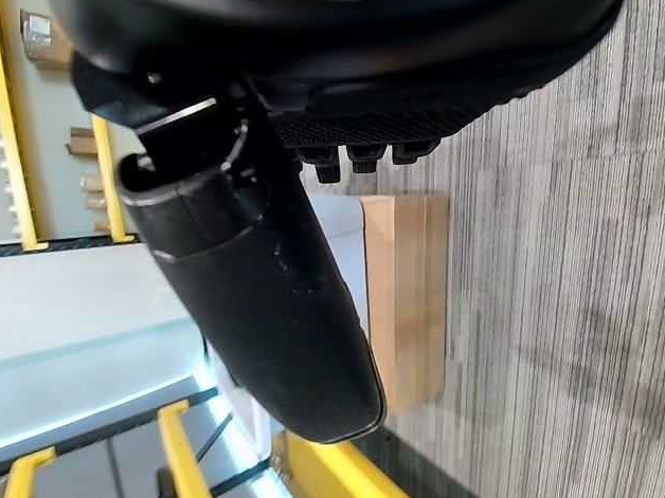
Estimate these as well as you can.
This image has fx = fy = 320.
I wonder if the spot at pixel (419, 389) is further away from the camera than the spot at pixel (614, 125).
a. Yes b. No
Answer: a.
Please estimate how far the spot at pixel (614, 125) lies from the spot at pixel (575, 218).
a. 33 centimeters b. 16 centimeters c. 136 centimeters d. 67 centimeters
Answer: b.
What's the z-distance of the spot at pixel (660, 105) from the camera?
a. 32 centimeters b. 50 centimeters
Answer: b.
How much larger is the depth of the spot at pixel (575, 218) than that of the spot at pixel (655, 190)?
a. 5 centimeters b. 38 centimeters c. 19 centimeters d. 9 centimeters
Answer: d.
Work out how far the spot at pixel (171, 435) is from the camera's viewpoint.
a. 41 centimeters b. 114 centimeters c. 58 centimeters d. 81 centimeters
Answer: b.
